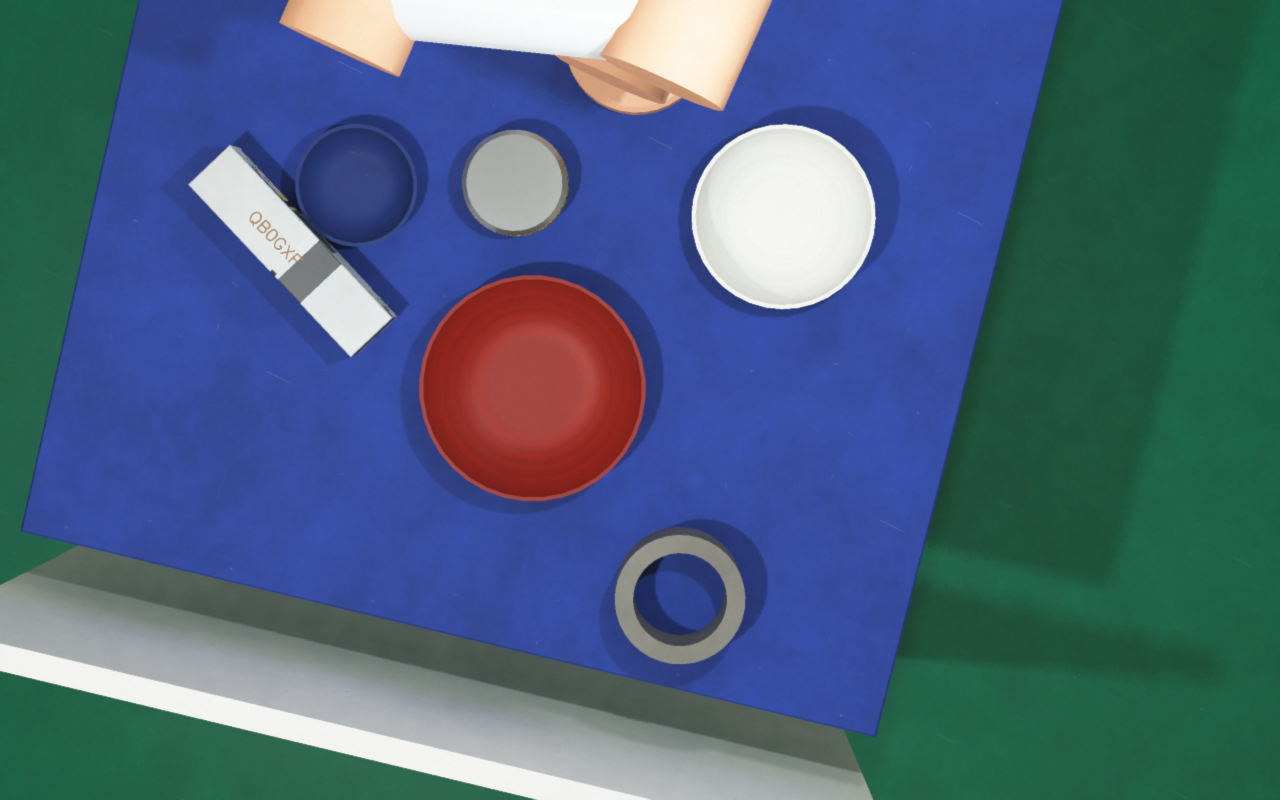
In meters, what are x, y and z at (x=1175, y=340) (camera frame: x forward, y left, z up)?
(2.339, -0.639, 0.071)

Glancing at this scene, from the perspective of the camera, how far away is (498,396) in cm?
161.5

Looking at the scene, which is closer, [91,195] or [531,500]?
[531,500]

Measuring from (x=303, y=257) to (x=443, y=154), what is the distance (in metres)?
0.14

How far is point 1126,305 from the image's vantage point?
2.34 meters

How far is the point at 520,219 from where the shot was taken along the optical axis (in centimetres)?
157.3

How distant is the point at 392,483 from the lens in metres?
1.62

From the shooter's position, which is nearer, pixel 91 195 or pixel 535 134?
pixel 535 134

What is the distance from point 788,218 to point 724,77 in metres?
0.35

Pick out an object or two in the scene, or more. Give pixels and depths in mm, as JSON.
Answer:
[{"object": "bowl", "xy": [783, 216], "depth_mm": 1603}]

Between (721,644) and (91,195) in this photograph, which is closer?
(721,644)

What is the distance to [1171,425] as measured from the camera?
234.6cm

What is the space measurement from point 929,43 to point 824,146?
0.417 feet

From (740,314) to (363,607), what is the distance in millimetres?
397

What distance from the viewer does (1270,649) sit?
236.5cm

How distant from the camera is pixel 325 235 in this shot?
158.4cm

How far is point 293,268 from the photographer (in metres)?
1.57

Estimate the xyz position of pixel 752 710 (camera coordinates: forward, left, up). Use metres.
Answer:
(1.870, -0.107, -0.296)
